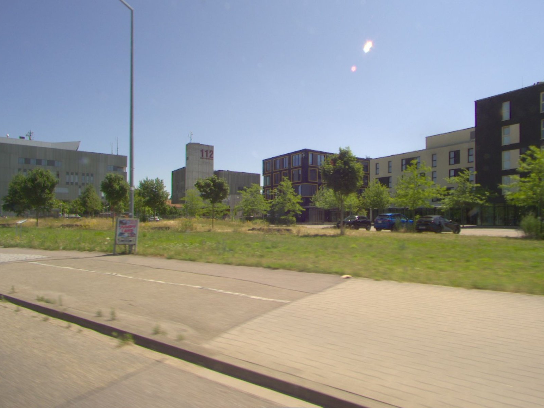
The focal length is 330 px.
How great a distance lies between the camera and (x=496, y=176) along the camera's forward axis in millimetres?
41037

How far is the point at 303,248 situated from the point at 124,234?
6.62 meters

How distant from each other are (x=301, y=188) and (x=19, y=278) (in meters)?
68.5

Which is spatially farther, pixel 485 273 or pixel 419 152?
pixel 419 152

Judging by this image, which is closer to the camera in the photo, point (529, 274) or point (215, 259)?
point (529, 274)

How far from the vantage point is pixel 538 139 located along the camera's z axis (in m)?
37.4

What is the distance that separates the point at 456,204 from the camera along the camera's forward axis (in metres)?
38.9

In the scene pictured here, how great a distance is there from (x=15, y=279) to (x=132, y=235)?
4.54 metres

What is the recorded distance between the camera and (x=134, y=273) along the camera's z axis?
7985 millimetres

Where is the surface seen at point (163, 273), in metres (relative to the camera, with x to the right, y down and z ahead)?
(-2.54, 1.57, 7.98)

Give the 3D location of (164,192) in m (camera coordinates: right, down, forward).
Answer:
(-15.89, -1.60, 50.63)

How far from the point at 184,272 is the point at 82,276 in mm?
2158

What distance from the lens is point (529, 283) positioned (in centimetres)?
591

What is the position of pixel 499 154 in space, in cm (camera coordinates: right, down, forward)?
(2888, -604, 4085)

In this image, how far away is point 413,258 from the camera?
34.6 ft

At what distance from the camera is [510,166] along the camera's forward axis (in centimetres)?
3971

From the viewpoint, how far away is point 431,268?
8.69 metres

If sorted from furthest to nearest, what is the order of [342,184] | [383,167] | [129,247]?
[383,167], [342,184], [129,247]

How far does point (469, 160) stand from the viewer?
5351 centimetres

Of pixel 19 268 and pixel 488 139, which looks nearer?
pixel 19 268

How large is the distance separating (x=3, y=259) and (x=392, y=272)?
38.5 feet

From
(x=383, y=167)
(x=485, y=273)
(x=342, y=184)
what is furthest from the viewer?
(x=383, y=167)

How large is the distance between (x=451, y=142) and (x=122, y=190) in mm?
54284
